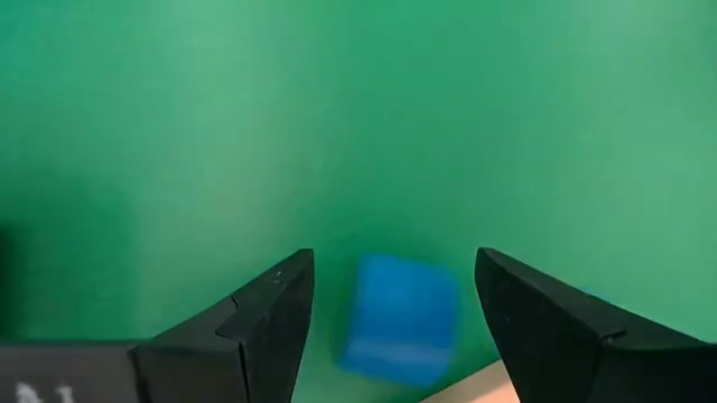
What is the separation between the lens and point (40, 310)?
11.6 cm

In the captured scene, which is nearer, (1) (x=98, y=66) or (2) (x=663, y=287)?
(1) (x=98, y=66)

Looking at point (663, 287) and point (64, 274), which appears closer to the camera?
point (64, 274)

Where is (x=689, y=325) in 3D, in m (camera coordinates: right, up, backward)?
(0.131, -0.048, -0.144)

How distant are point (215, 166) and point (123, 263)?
1.73 inches

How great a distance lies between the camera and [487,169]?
13.8cm

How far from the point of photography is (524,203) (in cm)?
14.0

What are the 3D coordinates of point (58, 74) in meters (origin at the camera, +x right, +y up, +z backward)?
(-0.103, 0.044, -0.122)

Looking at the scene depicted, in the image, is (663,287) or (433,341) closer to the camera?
(433,341)

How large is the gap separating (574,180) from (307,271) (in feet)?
0.37

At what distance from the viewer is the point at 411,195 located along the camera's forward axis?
5.26 inches

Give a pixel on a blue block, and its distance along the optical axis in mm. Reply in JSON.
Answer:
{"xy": [402, 319], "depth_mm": 119}

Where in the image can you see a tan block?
(484, 387)

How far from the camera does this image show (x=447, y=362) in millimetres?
117

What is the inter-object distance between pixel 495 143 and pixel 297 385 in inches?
4.50

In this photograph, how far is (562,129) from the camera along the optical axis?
144 millimetres

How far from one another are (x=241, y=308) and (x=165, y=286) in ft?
0.23

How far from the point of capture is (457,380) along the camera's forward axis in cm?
13.2

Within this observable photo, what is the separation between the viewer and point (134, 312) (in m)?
0.12
